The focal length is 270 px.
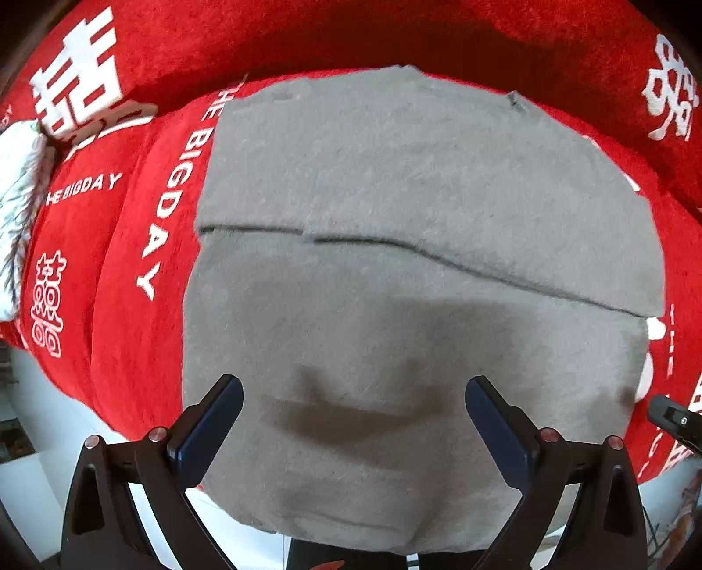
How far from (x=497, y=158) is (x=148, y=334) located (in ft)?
1.133

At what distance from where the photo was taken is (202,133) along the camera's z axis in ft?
0.759

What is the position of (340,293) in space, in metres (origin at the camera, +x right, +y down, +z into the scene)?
(-0.008, -0.003, 0.178)

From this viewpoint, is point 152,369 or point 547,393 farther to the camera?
point 152,369

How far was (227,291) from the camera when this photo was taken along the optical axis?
0.609ft

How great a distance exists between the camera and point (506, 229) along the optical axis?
173 millimetres

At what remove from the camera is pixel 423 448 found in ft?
0.512

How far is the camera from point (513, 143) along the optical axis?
18.4 cm

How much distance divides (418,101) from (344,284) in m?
0.188

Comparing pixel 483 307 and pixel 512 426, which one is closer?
pixel 512 426

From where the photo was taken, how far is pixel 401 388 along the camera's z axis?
0.164 metres

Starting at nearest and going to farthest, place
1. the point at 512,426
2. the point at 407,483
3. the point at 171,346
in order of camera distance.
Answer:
the point at 512,426 → the point at 407,483 → the point at 171,346

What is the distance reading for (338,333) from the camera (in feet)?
0.572

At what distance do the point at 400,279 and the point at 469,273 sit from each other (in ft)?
0.159

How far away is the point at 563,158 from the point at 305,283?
270 mm

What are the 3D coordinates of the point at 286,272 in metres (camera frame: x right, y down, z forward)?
(-0.047, -0.018, 0.184)

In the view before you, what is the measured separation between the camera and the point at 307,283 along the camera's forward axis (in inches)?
7.13
